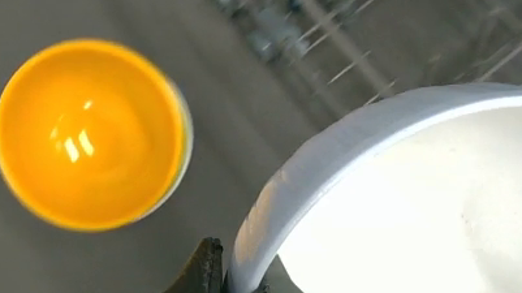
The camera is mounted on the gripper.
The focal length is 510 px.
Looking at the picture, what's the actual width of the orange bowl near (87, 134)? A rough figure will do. 11 centimeters
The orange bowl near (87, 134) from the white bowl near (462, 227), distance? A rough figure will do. 24 centimeters
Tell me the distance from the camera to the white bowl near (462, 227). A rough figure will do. 16 centimeters
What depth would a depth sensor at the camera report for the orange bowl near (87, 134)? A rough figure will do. 33 centimeters
